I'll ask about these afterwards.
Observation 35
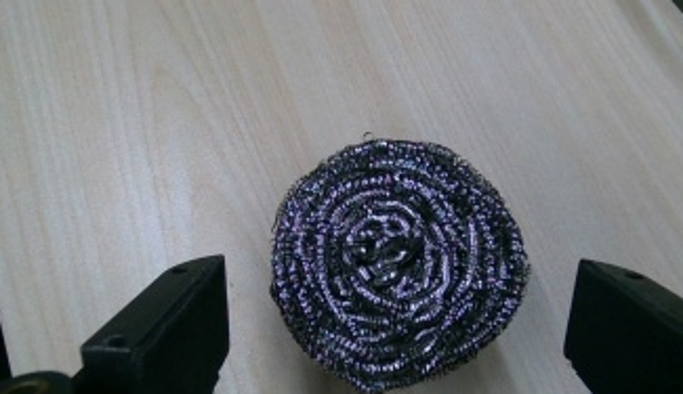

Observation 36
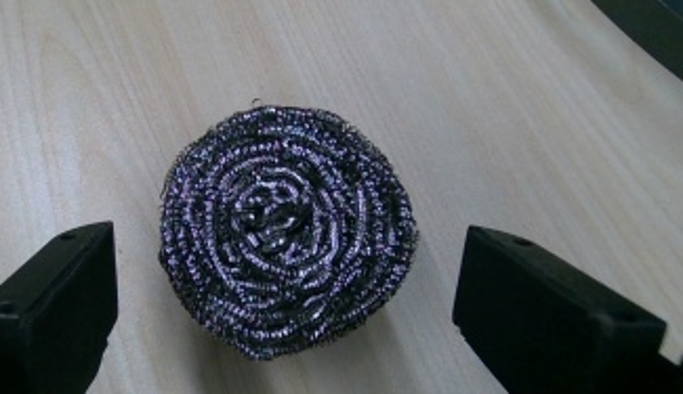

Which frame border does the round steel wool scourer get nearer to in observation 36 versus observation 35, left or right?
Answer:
left
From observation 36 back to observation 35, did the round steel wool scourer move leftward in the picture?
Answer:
no
